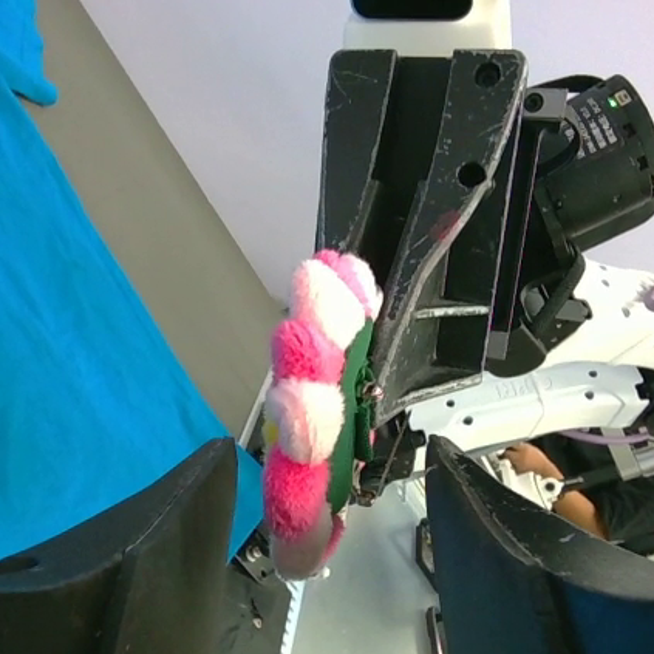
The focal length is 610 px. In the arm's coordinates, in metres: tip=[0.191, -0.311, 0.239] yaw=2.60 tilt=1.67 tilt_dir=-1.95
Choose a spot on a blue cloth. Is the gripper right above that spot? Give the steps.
Blue cloth: pixel (8, 395)
Going straight down, the gripper lands at: (327, 449)
Gap right in the picture ≈ -0.003 m
Gap up in the picture ≈ 0.153 m
Picture right, in the arm's axes = (cos(yaw), sin(yaw)) = (cos(2.60), sin(2.60)) = (-0.857, 0.516)
Picture up, in the arm's axes = (-sin(yaw), cos(yaw)) = (-0.516, -0.857)
Move = gap right × picture right + gap up × picture up = -0.003 × (-0.857, 0.516) + 0.153 × (-0.516, -0.857) = (-0.076, -0.133) m
New position = tip + move = (0.191, -0.311) + (-0.076, -0.133) = (0.115, -0.444) m
Distance to move = √((-0.076)² + (-0.133)²) = 0.153 m
Lined up (within 0.02 m)? 0.153 ≥ 0.02, so no
